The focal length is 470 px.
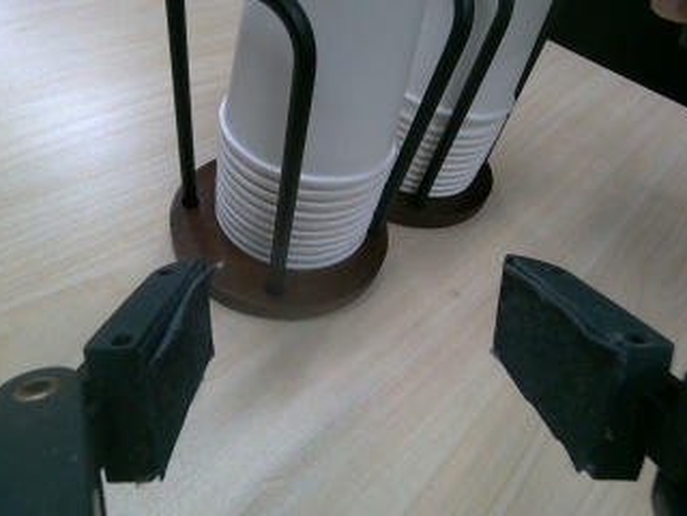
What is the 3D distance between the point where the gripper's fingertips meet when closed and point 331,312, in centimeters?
10.1

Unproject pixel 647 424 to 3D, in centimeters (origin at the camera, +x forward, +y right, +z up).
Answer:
(7.3, 4.5, -2.5)

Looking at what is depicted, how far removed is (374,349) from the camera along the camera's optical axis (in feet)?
0.676

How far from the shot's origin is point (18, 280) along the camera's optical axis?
0.186 metres

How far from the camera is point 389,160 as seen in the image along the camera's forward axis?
0.632ft

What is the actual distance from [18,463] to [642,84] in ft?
2.071

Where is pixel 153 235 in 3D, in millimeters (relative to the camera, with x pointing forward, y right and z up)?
(219, -92, 11)

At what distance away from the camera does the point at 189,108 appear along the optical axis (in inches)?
7.28

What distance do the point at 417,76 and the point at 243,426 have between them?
0.175 metres

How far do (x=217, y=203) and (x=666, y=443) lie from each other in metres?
0.183

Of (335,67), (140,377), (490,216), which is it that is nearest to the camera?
(140,377)

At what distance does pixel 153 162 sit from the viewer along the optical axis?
0.252 meters

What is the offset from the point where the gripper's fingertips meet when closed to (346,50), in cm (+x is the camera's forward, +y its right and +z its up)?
(2.9, 0.0, 7.1)

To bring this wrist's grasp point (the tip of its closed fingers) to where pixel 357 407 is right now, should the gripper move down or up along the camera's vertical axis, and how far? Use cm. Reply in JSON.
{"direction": "down", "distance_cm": 5.2}

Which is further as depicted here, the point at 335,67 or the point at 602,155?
the point at 602,155

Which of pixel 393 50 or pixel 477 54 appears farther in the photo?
pixel 477 54

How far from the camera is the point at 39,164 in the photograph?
0.231 m

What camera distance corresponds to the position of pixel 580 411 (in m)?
0.078

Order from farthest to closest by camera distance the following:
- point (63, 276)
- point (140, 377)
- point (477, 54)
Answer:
1. point (477, 54)
2. point (63, 276)
3. point (140, 377)

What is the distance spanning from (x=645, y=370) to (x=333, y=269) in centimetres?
15.2

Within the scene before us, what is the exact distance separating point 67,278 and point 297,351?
10.4 cm

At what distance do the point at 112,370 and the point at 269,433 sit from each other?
11.7 cm

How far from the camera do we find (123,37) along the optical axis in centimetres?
33.3

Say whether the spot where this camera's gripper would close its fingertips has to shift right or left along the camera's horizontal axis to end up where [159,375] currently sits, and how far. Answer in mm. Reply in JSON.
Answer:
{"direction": "left", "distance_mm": 30}

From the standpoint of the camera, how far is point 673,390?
0.071 m

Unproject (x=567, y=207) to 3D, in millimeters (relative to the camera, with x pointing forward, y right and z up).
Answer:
(314, 145, 33)
